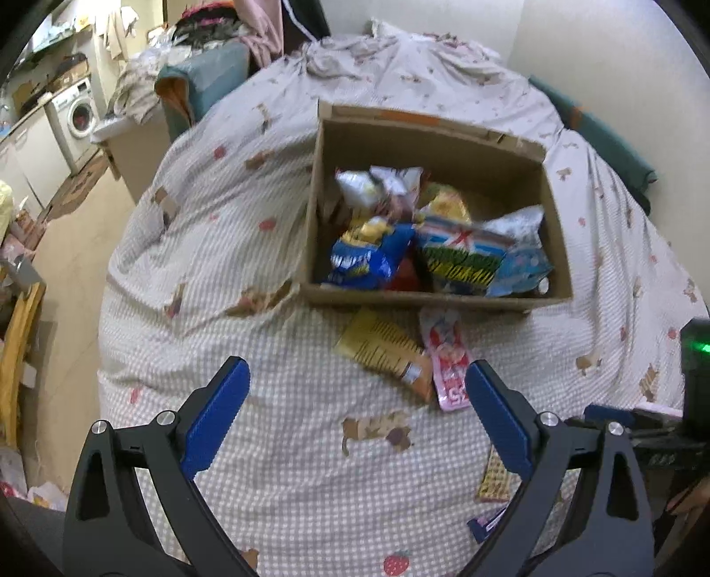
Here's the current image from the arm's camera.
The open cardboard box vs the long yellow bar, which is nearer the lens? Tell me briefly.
Should be the long yellow bar.
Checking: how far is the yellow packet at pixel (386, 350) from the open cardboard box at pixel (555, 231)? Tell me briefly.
241 mm
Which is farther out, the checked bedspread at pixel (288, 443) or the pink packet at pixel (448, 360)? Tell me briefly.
That's the pink packet.
